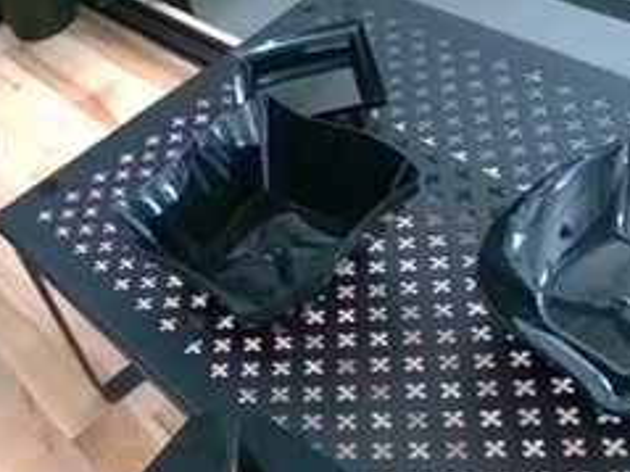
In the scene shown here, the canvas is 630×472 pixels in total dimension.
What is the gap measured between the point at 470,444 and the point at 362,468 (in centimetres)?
3.4

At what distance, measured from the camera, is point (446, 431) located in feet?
0.920

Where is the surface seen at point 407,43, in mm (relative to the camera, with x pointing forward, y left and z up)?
(427, -41, 90)

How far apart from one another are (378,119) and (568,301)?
14.0cm

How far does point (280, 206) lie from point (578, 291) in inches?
4.74

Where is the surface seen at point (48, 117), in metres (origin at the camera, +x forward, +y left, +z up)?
(0.703, 0.225, 0.101)

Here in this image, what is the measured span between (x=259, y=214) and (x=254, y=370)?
7.4 centimetres

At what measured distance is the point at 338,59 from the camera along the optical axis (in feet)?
1.341

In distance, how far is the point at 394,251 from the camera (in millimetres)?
337

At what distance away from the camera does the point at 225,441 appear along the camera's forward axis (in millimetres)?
94

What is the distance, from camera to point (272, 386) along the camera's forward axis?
0.980 ft

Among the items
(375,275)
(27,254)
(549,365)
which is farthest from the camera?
(27,254)

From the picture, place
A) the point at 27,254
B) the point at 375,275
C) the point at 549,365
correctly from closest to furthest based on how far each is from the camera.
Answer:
the point at 549,365, the point at 375,275, the point at 27,254

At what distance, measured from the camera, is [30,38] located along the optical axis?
0.792 m

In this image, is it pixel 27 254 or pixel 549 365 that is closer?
pixel 549 365

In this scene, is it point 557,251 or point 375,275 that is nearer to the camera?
point 557,251

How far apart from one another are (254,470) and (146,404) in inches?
16.24

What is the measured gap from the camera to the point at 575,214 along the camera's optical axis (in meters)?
0.302

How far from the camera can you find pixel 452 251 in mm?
334

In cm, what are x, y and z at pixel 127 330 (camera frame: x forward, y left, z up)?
(32.5, 7.3, -3.7)

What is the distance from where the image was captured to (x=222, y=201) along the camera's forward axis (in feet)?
1.159

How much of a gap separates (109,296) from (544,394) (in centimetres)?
16.5
